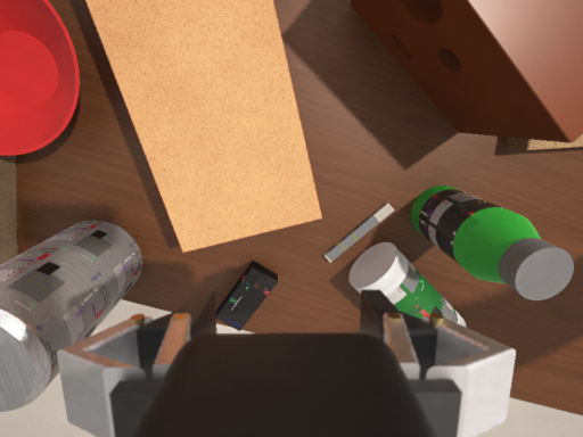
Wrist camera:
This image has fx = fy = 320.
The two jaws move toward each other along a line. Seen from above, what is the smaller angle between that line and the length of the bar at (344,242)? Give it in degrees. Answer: About 42 deg
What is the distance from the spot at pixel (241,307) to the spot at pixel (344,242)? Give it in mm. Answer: About 102 millimetres
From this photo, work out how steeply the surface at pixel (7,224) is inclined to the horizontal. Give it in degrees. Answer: About 90 deg
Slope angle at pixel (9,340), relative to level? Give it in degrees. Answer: About 1 deg
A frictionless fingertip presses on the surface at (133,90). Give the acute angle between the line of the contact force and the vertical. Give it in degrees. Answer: About 0 deg
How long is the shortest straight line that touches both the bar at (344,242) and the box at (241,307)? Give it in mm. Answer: About 44 millimetres
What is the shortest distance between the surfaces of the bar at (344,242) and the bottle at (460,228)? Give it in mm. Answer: About 16 millimetres
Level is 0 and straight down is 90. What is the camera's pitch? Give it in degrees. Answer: About 72 deg
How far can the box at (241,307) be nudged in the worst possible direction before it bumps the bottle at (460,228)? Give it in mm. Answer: About 123 millimetres
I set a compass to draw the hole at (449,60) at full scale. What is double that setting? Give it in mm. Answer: About 17 millimetres
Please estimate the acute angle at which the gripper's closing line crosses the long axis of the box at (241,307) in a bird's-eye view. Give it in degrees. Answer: About 55 deg
